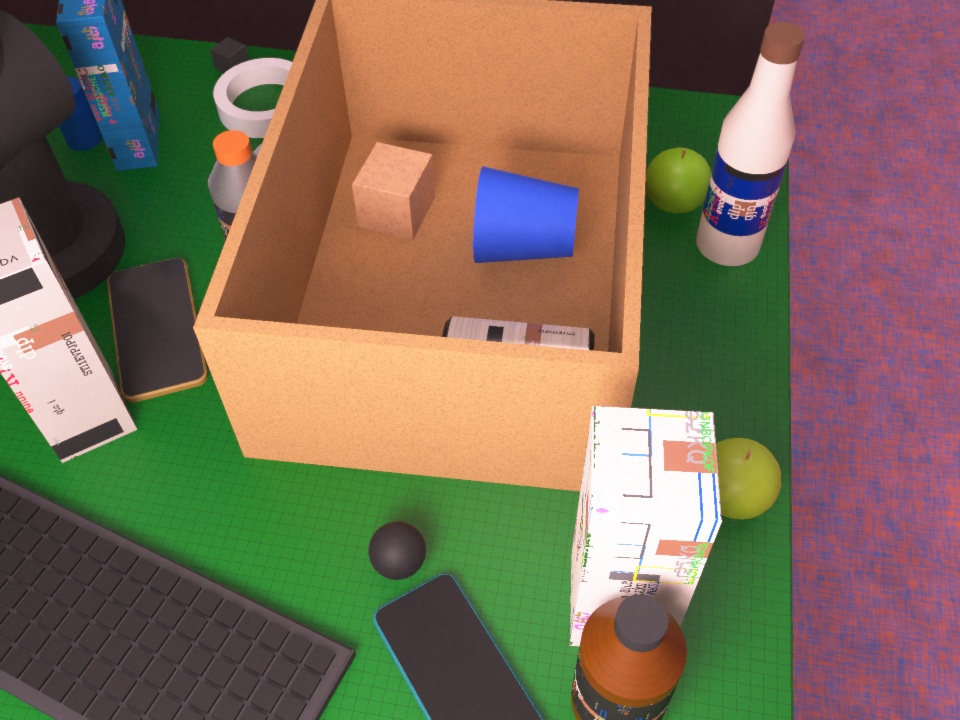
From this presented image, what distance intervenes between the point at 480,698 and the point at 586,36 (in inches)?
22.80

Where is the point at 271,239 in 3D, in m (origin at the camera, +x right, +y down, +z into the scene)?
(-0.166, -0.096, 0.793)

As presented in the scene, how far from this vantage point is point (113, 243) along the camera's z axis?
3.014 feet

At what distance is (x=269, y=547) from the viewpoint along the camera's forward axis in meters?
0.762

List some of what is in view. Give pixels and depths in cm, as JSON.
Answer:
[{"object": "cup", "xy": [522, 218], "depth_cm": 86.5}, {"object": "bottle", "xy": [628, 661], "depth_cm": 58.2}]

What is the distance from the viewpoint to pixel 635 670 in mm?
583

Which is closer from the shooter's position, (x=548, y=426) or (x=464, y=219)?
(x=548, y=426)

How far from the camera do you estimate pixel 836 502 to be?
4.856 ft

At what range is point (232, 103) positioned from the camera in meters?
1.075

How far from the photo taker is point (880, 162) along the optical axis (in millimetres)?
1914

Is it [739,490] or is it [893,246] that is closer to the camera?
[739,490]

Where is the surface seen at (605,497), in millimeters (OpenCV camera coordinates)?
(70, 77, 555)

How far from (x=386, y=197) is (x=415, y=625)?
1.294 feet

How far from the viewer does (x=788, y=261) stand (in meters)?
0.930

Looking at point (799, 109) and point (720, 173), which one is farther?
point (799, 109)

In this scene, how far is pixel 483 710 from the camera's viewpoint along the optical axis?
0.679 m

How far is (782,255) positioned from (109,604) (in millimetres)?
653

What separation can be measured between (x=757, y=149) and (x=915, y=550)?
861 mm
